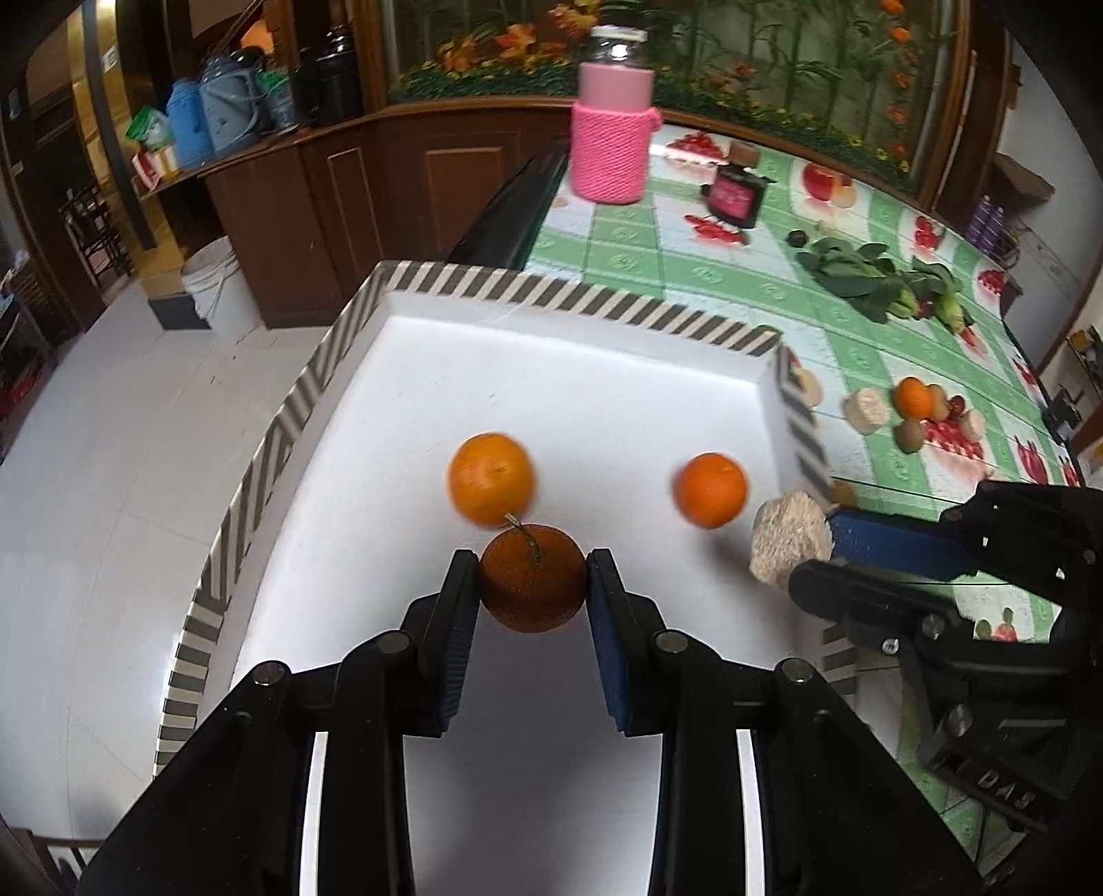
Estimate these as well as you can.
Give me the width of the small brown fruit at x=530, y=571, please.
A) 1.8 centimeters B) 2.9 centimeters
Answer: B) 2.9 centimeters
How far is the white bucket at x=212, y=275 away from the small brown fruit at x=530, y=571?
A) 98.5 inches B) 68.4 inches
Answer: B) 68.4 inches
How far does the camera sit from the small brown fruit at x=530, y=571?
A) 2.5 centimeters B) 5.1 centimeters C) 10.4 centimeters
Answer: C) 10.4 centimeters
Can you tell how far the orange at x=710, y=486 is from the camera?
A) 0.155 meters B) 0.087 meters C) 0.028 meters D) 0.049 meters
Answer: A) 0.155 meters
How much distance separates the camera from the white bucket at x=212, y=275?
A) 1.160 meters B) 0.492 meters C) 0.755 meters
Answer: A) 1.160 meters
